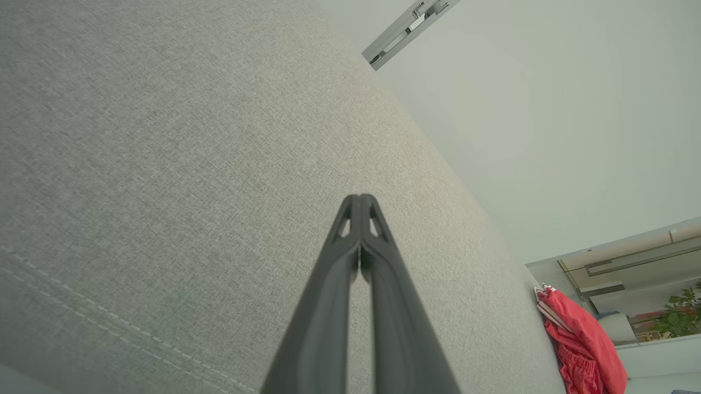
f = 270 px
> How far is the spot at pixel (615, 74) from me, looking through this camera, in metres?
approximately 0.593 metres
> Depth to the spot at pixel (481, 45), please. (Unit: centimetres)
approximately 64.0 centimetres
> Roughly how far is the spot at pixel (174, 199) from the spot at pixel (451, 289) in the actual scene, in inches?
approximately 11.0 inches
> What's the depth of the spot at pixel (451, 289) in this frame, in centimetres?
approximately 29.7 centimetres
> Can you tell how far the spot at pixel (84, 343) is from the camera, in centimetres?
approximately 12.0 centimetres
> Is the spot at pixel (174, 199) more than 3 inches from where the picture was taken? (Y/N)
Y
